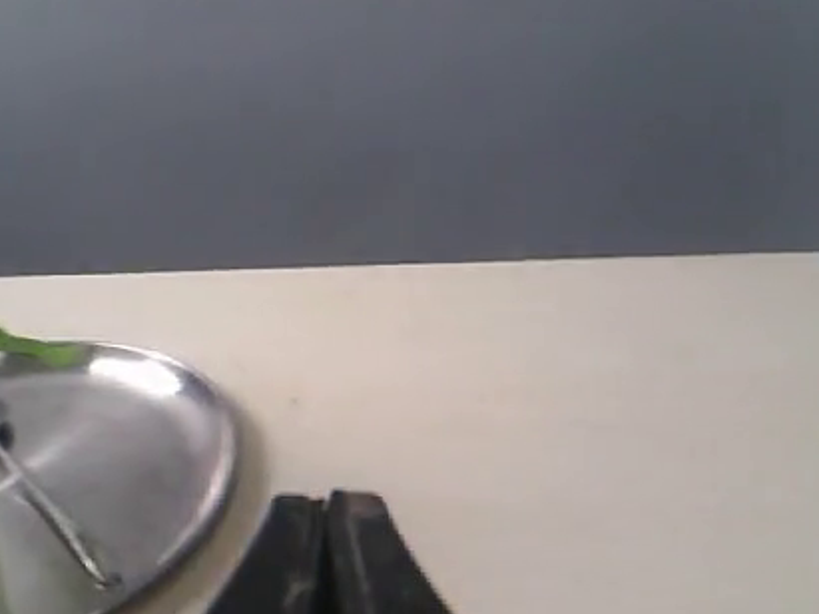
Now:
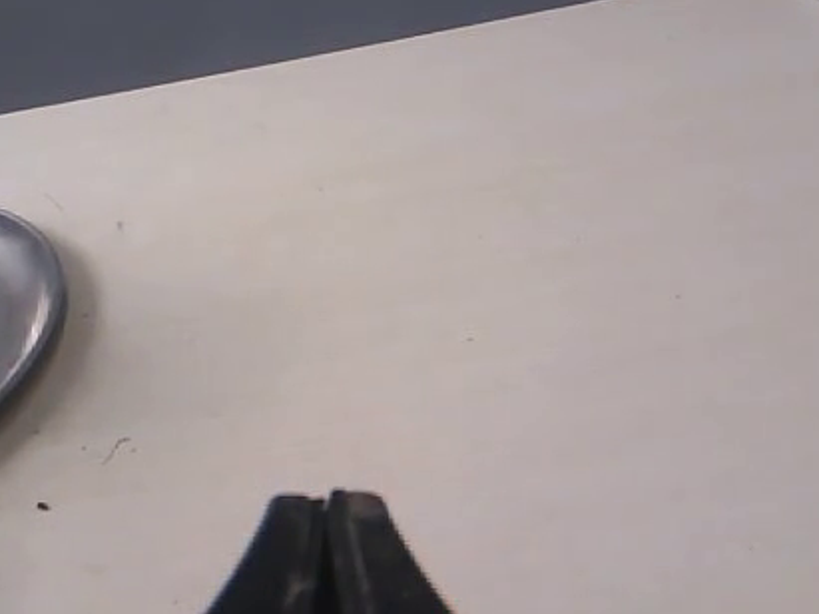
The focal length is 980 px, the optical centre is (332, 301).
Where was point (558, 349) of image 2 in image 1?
out of view
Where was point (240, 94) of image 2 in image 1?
[418, 289]
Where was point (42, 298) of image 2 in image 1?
[221, 464]
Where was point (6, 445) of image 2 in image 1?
[171, 605]
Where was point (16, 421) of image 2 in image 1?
[182, 582]
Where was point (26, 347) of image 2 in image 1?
[201, 511]
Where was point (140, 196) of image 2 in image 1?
[316, 375]
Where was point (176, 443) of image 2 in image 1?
out of view
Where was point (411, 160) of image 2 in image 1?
[576, 387]
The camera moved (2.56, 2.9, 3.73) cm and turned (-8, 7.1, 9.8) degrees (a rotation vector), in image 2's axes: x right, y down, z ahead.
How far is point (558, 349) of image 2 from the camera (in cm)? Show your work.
Same point in image 1: out of view, so can't triangulate
Estimated depth ≈ 39.4 cm
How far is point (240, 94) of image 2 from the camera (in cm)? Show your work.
Same point in image 1: (418, 289)
Lens distortion: small
Without the rotation = (418, 289) rotated by (8, -7.1, -9.8) degrees = (282, 148)
Disparity in y = 148 − 94 = 54 px
Pixels from centre = 148 − 301 = -153 px
Depth = (focal length × move down − pixels from centre × move ahead) / disparity = (980 × 2.9 − (-153) × 3.73) / 54 = (2842 − (-570.69)) / 54 = 3412.69 / 54 = 63.2 cm
